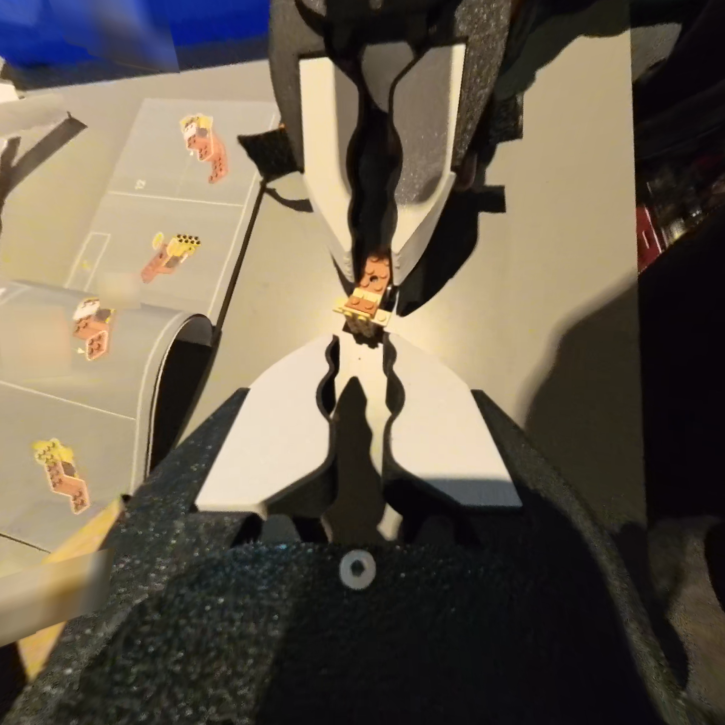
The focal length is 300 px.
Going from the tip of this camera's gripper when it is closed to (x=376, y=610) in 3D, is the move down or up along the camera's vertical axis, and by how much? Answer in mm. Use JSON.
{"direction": "down", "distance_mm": 47}

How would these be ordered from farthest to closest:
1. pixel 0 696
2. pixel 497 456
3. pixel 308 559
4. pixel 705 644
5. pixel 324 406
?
1. pixel 705 644
2. pixel 0 696
3. pixel 324 406
4. pixel 497 456
5. pixel 308 559

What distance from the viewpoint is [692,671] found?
0.724 m

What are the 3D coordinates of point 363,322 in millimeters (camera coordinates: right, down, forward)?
(0, -22, 163)

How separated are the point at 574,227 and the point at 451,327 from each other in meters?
0.098

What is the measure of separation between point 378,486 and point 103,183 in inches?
12.32

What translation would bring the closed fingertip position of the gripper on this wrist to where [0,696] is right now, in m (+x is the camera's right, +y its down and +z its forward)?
(-0.193, 0.190, 0.020)

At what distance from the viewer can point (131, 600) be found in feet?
0.159

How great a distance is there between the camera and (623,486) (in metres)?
0.152

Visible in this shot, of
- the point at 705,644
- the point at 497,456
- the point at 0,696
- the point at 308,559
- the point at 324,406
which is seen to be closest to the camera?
the point at 308,559

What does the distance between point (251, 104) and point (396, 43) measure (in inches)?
6.43

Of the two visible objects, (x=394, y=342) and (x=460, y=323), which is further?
(x=460, y=323)

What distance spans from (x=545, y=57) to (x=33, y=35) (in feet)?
1.384

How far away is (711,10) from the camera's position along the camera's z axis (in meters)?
0.178

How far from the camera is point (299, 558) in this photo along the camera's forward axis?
0.050 meters

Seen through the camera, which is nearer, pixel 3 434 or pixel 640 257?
pixel 3 434

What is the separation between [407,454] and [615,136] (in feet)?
0.849

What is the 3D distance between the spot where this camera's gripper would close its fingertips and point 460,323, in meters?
0.073

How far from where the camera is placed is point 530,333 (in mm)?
176

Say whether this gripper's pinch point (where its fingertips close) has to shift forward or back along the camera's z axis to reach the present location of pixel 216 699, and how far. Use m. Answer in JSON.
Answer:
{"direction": "back", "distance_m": 0.106}

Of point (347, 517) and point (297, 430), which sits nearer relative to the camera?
point (297, 430)

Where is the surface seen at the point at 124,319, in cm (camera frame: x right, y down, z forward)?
(-13.3, -2.4, 17.0)

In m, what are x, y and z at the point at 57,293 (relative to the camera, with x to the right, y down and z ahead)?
(-0.183, -0.042, 0.183)

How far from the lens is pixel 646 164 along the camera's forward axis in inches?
8.41

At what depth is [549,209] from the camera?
0.192 meters

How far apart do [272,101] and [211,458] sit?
0.288m

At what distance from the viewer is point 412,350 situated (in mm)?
113
